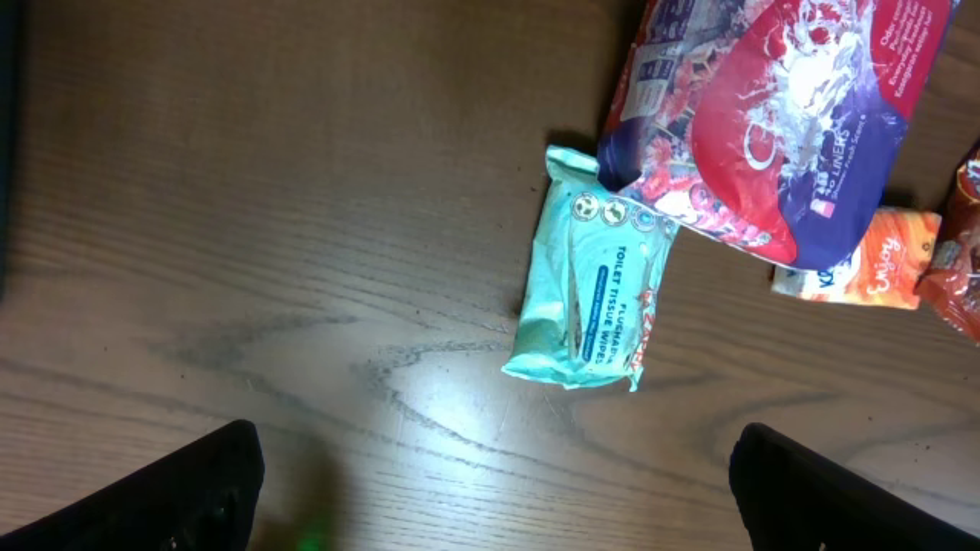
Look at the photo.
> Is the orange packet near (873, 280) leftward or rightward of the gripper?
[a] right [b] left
a
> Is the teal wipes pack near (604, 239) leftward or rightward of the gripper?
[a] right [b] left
a
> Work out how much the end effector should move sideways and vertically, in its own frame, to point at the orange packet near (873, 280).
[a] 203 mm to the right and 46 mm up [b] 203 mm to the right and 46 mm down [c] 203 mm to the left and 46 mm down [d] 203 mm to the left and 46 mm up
b
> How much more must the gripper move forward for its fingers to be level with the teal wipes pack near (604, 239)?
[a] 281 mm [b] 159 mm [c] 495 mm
b
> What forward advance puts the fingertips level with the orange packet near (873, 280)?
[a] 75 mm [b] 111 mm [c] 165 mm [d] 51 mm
c
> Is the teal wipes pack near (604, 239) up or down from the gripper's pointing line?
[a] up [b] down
b
